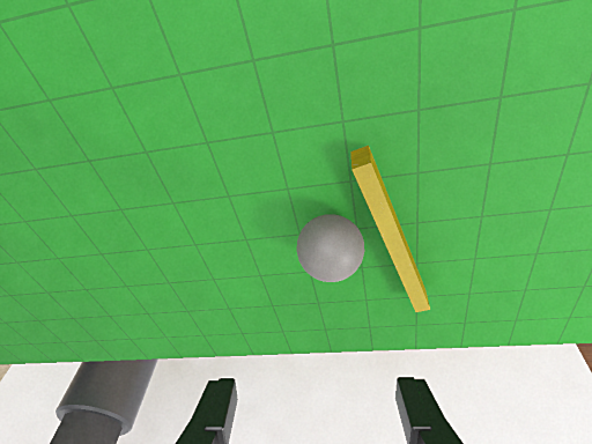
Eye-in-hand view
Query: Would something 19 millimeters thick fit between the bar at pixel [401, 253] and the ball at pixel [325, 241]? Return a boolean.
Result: false
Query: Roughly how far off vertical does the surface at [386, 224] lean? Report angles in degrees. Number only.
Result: 90
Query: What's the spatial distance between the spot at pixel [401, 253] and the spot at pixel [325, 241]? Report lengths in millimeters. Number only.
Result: 53
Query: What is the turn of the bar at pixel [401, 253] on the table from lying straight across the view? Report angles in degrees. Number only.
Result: 64
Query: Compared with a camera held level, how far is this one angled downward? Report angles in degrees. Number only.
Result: 49
